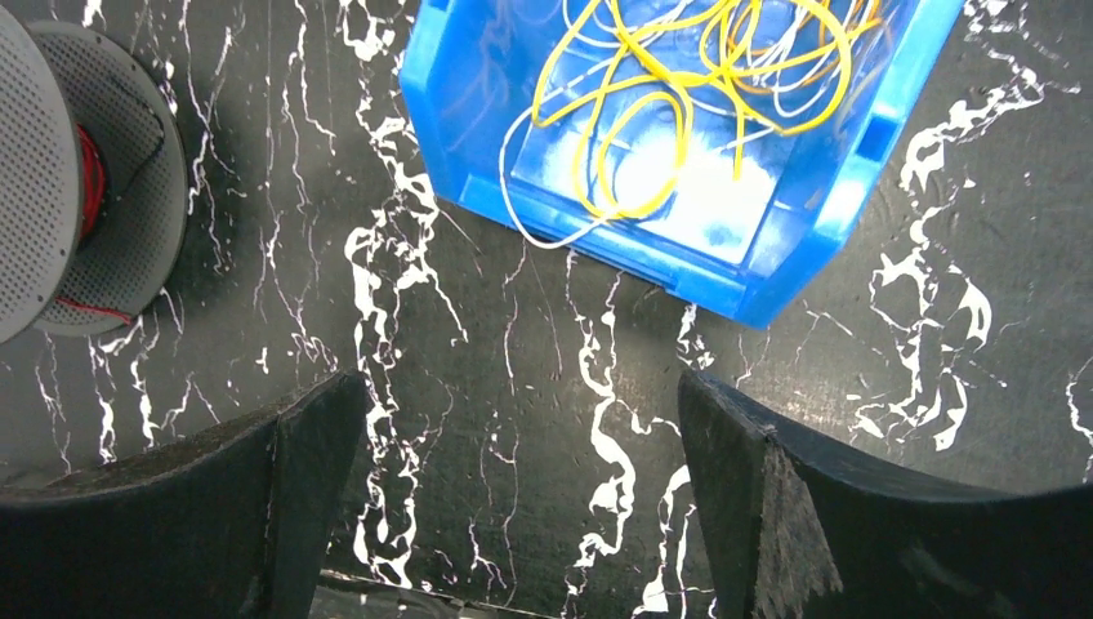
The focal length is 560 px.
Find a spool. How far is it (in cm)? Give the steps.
Location: (89, 258)
Endpoints: (93, 32), (93, 333)
Apparent span = 333 − 32 = 301 px
Actual span ≈ 19.0 cm
Depth = focal length × actual span / apparent span = 560 × 19.0 / 301 = 35.3 cm
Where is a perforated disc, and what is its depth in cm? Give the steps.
Location: (126, 254)
Endpoints: (99, 35), (132, 315)
Apparent span = √((132 − 99)² + (315 − 35)²) = 282 px
Actual span ≈ 17.4 cm
Depth = focal length × actual span / apparent span = 560 × 17.4 / 282 = 34.6 cm
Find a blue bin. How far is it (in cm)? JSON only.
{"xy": [745, 232], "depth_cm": 26.8}
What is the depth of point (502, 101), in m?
0.241
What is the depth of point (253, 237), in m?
0.335
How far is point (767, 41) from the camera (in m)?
0.251
